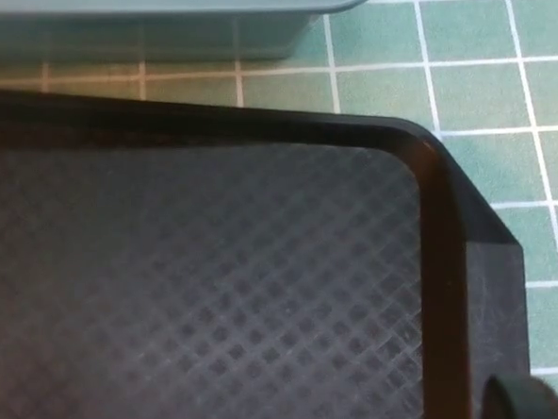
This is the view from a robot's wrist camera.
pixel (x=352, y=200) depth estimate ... 39.7 cm
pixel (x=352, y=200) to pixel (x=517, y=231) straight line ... 7.8 cm
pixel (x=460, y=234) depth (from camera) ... 36.4 cm
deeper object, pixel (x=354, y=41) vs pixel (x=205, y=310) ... pixel (x=354, y=41)
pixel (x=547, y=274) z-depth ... 39.3 cm
